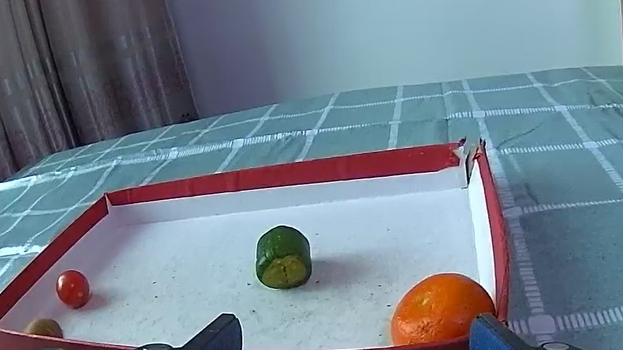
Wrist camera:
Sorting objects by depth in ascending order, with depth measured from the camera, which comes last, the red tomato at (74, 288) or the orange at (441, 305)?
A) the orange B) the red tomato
B
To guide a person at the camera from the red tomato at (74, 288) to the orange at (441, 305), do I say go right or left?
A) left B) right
B
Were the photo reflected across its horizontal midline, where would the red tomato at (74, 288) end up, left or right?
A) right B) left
B
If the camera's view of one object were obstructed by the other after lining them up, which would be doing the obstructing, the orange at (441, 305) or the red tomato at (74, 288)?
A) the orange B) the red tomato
A
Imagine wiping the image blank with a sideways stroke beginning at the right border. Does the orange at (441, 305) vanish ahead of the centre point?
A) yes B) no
A
